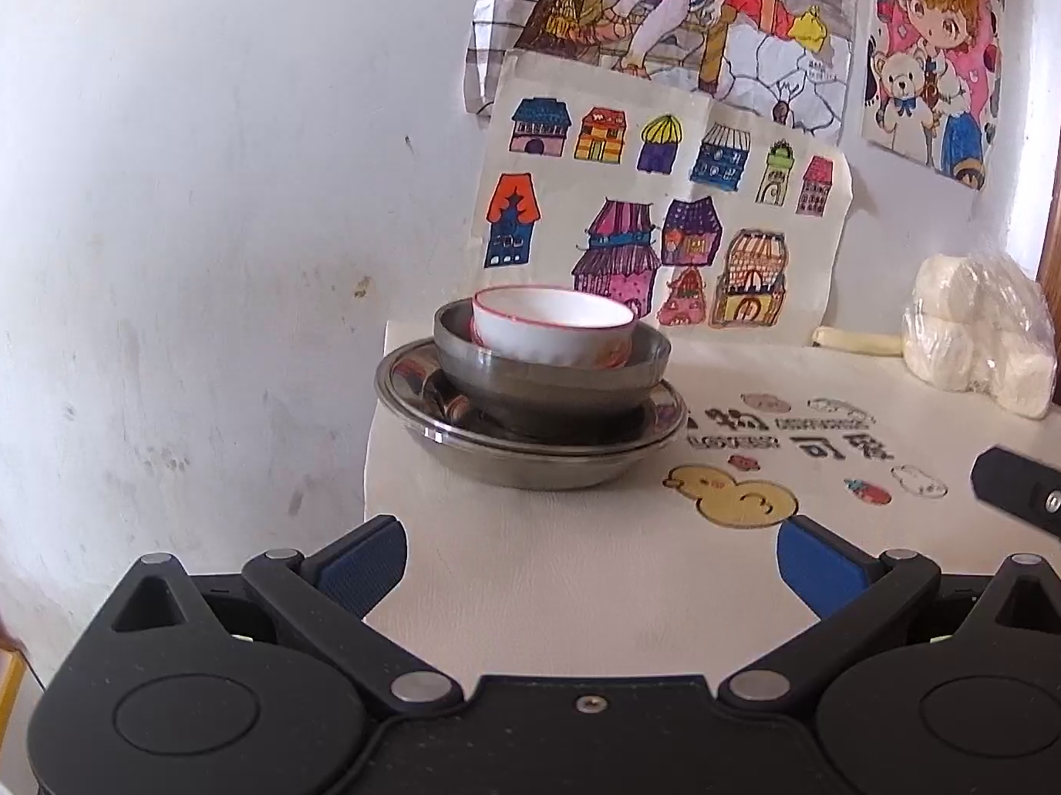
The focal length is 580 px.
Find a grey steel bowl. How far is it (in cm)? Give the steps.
Position in the image: (544, 402)
Edges: (439, 361), (653, 389)
Apparent span = √((653 − 439)² + (389 − 361)²) = 216 px
Physical span ≈ 10.7 cm
Depth = focal length × physical span ÷ apparent span = 580 × 10.7 ÷ 216 = 28.7 cm
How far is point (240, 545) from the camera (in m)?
0.50
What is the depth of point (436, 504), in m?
0.24
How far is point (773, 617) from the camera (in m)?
0.20
